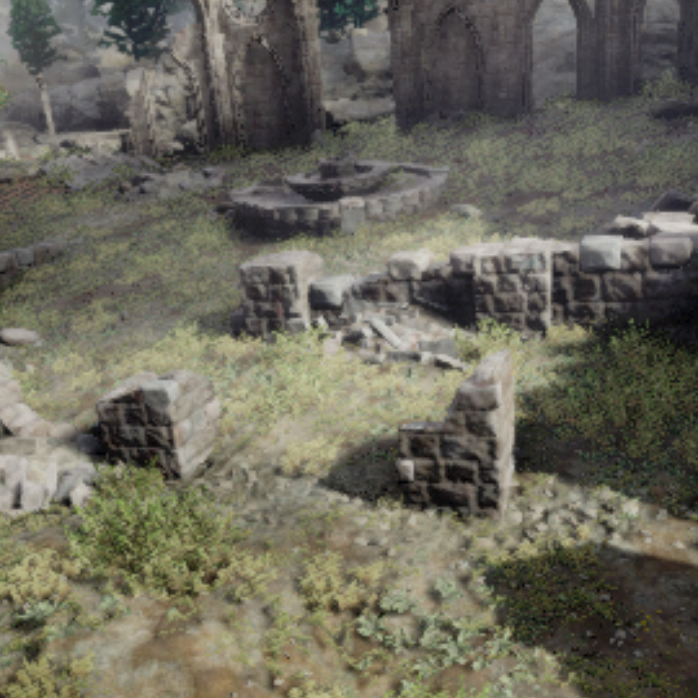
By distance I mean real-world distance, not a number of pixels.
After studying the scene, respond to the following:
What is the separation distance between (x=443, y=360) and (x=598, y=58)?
2304cm

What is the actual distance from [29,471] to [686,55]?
29527mm

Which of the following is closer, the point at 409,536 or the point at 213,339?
the point at 409,536

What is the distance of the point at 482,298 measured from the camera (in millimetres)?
14909

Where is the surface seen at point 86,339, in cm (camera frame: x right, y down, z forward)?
(-587, -14, 1839)

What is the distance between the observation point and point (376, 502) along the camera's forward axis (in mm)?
11071

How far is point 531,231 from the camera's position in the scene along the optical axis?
20.0 m

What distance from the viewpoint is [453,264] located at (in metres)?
15.2

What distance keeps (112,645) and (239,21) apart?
31627 millimetres

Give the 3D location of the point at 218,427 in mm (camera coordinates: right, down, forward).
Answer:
(-2081, 1292, 13016)

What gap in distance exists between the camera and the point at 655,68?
4407 cm

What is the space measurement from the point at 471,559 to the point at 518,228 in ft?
38.6

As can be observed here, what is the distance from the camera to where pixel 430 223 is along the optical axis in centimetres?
2193

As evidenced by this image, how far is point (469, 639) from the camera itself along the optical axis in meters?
8.82

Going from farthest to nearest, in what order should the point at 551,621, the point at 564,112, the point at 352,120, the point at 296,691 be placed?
the point at 352,120 → the point at 564,112 → the point at 551,621 → the point at 296,691

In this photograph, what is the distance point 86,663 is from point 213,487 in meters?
3.96

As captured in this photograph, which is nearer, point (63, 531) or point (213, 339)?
point (63, 531)

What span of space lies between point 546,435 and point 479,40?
2516 cm

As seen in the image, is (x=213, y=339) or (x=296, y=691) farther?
(x=213, y=339)

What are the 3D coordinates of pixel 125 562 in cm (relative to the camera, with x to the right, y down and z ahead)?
(-258, 248, 930)

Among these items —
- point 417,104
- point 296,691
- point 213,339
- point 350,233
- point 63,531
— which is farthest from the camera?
point 417,104

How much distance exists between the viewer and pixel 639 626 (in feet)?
28.5

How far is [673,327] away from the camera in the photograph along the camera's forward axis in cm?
1419
